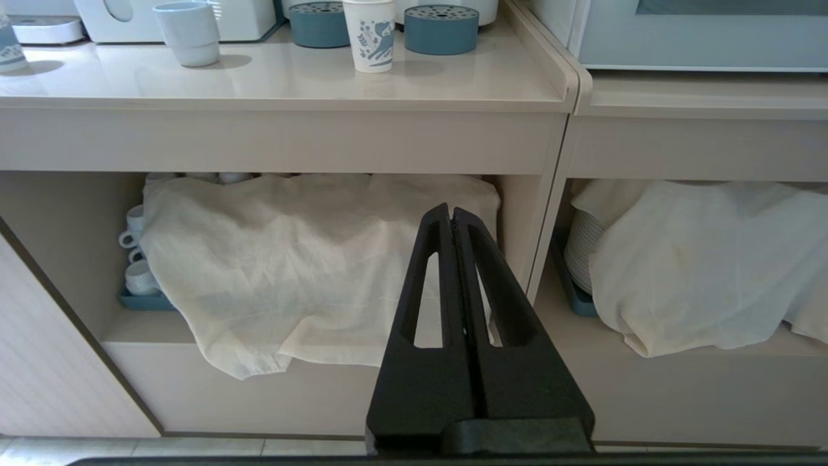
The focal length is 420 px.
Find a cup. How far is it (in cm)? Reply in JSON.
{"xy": [188, 23], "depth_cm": 56.7}
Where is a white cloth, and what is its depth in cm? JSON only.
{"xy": [277, 251], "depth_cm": 79.5}
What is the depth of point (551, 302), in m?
0.906
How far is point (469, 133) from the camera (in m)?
0.531
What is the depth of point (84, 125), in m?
0.532
